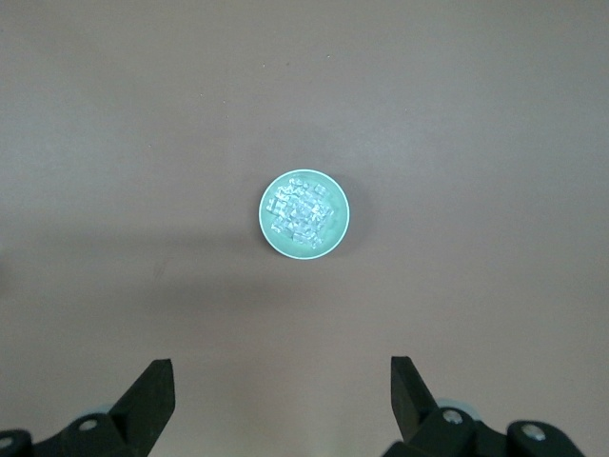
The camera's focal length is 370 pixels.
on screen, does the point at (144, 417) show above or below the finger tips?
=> The point at (144, 417) appears below the finger tips in the image.
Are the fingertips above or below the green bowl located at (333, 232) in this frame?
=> In the frame, the fingertips are below the green bowl located at (333, 232).
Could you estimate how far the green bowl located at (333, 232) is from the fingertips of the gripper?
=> Around 0.413 m, I'd say.
